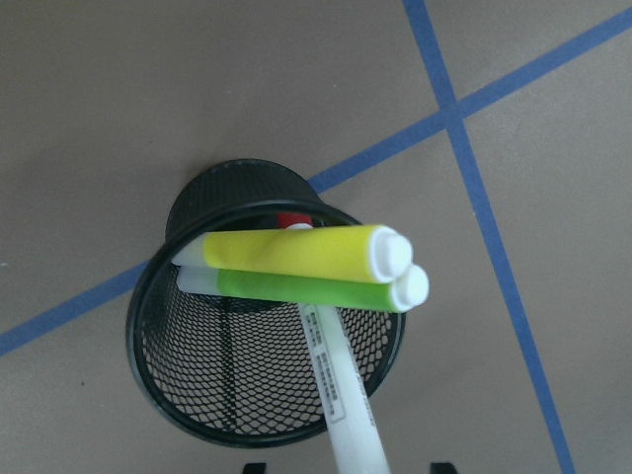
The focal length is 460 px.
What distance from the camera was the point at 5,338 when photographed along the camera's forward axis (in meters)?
0.225

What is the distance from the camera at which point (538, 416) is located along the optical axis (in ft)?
1.056

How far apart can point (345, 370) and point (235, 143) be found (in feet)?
0.398

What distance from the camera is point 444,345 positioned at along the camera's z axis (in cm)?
28.4

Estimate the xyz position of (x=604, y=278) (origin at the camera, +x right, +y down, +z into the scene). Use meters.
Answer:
(0.187, 0.026, 0.296)

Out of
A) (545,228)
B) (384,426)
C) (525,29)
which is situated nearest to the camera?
(525,29)

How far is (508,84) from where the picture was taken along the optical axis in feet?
0.788

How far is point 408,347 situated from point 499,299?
6.3 centimetres

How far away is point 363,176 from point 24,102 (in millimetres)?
158

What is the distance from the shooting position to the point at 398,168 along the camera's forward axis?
0.241 metres

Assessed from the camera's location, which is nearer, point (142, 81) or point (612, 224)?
point (142, 81)

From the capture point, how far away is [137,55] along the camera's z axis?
0.199 m

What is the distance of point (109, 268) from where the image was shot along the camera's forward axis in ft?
0.738

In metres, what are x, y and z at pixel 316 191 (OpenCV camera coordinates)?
(0.000, -0.025, 0.236)

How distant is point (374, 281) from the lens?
0.407ft

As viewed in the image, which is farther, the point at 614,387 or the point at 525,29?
the point at 614,387

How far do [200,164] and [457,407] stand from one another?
0.225 meters

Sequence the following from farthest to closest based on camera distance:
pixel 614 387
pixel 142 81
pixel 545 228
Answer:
pixel 614 387, pixel 545 228, pixel 142 81

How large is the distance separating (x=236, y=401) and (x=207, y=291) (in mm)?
47

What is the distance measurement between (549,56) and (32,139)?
0.840ft

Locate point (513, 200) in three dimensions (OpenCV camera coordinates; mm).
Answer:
(113, -22, 263)

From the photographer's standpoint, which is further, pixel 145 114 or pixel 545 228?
pixel 545 228

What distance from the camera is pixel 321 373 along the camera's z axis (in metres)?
0.157
